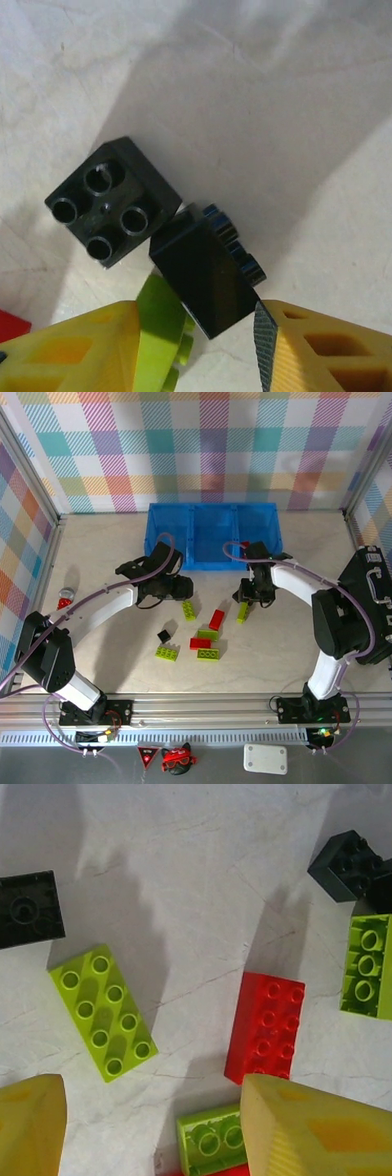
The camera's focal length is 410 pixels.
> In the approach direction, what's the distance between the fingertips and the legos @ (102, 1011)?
3.9 inches.
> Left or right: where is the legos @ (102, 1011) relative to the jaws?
Left.
